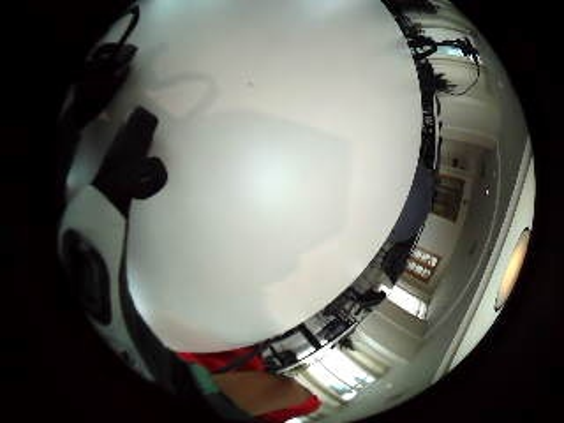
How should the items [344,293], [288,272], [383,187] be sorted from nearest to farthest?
1. [288,272]
2. [383,187]
3. [344,293]

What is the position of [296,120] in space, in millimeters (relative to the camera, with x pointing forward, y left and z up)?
(76, -7, 53)

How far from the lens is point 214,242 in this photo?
7.6 centimetres

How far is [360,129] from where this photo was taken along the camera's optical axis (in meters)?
0.10

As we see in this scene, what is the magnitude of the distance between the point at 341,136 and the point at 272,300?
0.16 meters

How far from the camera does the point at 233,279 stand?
0.09 m

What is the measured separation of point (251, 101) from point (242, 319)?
0.18 metres

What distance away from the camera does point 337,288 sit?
6.79 inches

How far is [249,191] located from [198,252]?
0.05m

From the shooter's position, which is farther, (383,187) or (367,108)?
(383,187)

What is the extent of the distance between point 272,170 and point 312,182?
0.03m

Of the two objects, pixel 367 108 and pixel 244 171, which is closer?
pixel 244 171

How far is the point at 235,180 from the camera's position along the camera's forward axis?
7.2 centimetres

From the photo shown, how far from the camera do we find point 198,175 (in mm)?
62

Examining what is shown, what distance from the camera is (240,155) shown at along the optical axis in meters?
0.07

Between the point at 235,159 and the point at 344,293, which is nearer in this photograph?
the point at 235,159

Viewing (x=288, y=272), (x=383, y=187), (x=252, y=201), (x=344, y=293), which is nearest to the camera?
(x=252, y=201)

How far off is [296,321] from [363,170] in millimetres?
211

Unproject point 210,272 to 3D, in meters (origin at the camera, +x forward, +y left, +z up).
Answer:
(0.079, 0.054, -0.049)

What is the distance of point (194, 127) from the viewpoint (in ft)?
0.17

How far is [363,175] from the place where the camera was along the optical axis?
122mm

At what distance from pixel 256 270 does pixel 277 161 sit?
81mm

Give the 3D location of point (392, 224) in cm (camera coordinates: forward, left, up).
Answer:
(22.4, -21.6, -4.3)
